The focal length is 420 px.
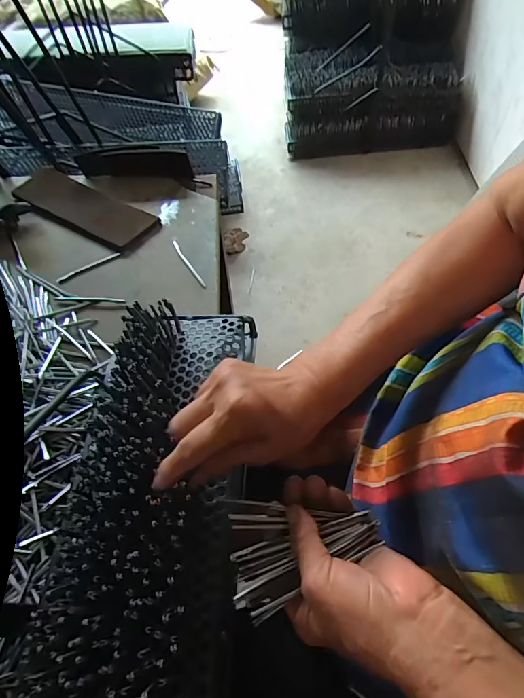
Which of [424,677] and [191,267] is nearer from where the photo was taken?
[424,677]

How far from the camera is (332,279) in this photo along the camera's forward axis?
124.7 cm

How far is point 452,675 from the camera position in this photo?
0.214 meters

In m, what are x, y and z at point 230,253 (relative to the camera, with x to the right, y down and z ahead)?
(-0.099, -0.303, 1.323)

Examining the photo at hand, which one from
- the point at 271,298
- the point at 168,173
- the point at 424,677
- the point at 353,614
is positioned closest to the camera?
the point at 424,677

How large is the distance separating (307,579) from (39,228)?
0.667 m

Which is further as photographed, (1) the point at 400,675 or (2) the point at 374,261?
(2) the point at 374,261

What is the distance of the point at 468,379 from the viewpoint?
0.294 meters

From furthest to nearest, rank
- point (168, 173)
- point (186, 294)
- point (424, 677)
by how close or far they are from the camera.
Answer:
point (168, 173) → point (186, 294) → point (424, 677)

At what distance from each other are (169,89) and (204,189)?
3.079 feet

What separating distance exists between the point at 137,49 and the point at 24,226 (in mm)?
871

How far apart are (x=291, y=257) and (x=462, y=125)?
0.812 m

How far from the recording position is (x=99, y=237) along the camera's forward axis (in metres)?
0.647

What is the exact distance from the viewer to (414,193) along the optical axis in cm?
141.1

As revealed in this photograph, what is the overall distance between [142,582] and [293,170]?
4.857 feet

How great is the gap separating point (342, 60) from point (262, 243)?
2.364ft

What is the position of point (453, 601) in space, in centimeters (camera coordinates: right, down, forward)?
(11.3, 14.9, 24.4)

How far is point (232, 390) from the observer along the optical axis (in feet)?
0.908

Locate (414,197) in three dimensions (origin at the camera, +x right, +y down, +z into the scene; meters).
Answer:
(0.509, -0.505, 1.387)

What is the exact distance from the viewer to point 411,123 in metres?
1.482

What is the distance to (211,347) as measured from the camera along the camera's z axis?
1.434 feet

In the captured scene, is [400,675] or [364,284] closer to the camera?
[400,675]

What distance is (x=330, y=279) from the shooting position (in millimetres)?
1247
